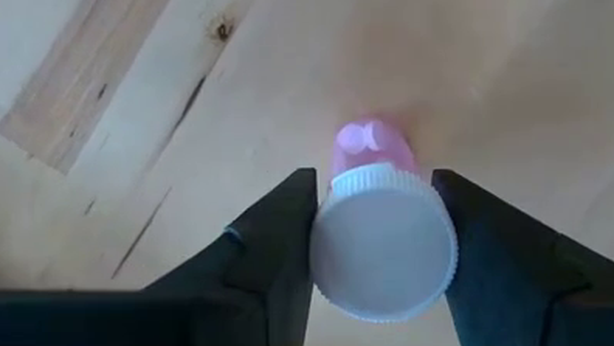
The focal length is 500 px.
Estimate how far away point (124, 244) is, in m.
0.15
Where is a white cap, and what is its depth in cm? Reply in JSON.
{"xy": [383, 244], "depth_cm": 8.9}
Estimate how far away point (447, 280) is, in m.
0.09
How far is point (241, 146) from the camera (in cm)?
14.4
